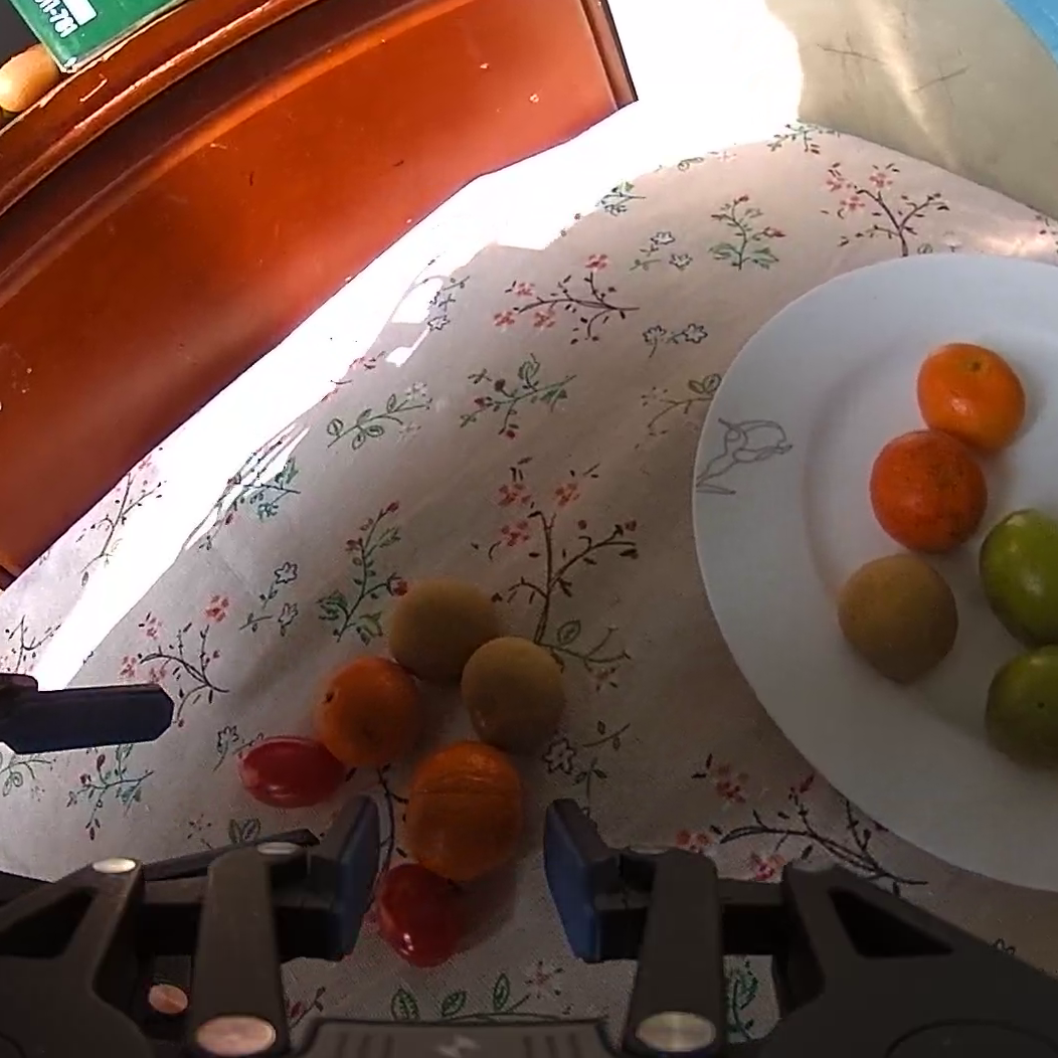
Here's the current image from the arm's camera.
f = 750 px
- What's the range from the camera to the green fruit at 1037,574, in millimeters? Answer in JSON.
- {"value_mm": 128}
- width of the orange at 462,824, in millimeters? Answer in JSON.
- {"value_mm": 26}
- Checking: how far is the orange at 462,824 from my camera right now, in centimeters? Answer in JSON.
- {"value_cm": 16.5}
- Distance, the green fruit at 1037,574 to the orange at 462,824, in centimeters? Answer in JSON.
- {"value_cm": 14.3}
